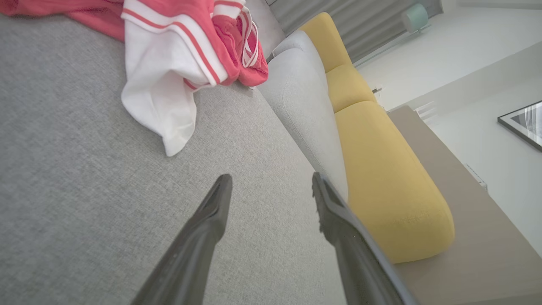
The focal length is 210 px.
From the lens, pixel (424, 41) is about 251.4 centimeters away.
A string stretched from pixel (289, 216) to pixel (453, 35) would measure 319.6 centimeters.
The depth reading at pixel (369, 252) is 6.2 centimeters.
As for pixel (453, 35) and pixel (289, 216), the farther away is pixel (453, 35).
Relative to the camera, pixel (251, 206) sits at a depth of 23.0 centimeters.
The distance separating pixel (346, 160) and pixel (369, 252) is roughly 116.7 centimeters.
